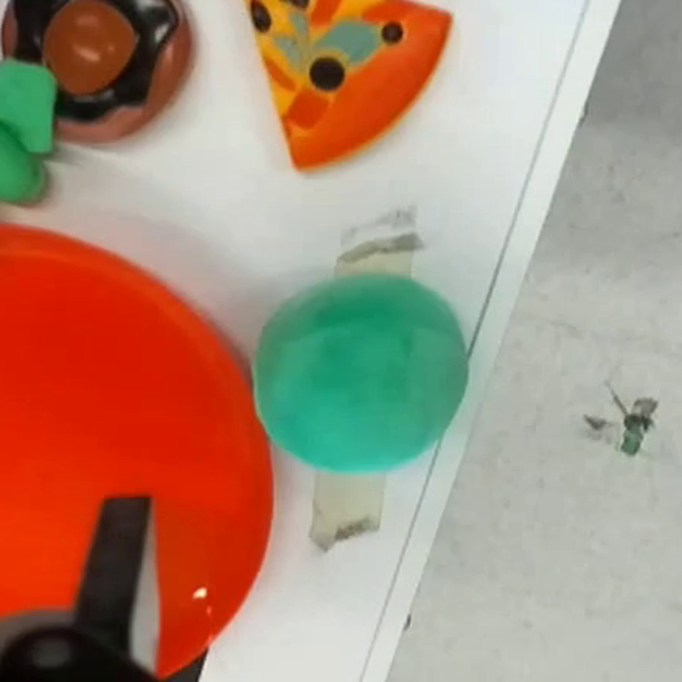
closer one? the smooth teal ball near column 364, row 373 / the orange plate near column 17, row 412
The smooth teal ball.
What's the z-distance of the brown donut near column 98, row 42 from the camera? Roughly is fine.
14 in.
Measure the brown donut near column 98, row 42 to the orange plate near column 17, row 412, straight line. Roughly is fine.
5 in.
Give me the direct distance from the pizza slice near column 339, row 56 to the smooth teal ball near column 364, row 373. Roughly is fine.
4 in.
